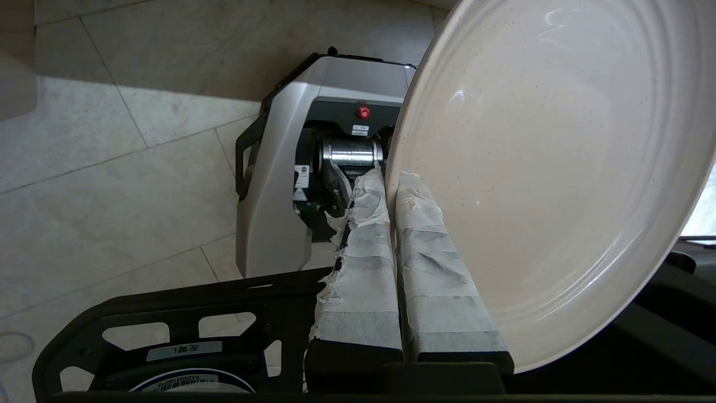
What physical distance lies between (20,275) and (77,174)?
34.6 cm

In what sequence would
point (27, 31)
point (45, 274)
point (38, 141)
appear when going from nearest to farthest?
point (27, 31)
point (38, 141)
point (45, 274)

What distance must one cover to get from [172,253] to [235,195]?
26.9 centimetres

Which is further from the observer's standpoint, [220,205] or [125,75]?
[220,205]

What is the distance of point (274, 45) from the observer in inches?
38.89

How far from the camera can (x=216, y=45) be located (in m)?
0.945

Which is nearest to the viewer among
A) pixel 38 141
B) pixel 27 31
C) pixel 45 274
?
pixel 27 31

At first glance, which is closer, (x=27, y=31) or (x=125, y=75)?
(x=27, y=31)

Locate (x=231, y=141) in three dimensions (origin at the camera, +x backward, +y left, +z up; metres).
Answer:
(-1.046, 0.362, 0.192)

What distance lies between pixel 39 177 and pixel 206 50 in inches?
21.28

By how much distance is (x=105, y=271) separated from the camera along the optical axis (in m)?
1.078

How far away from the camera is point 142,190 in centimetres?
102.3

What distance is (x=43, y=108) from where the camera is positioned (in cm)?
88.0

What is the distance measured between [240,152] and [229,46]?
30.1cm

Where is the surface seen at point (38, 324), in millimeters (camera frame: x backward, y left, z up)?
(-1077, 947, -347)

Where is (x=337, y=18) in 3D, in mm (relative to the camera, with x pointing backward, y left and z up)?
(-1011, 55, 529)

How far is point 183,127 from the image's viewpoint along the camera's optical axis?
3.260ft

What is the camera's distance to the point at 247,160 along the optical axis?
3.016ft

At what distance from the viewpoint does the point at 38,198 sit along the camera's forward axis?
37.46 inches

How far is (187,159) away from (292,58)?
1.348ft

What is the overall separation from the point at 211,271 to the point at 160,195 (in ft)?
0.967

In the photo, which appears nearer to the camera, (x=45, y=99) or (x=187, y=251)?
(x=45, y=99)

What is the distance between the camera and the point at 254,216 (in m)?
0.892
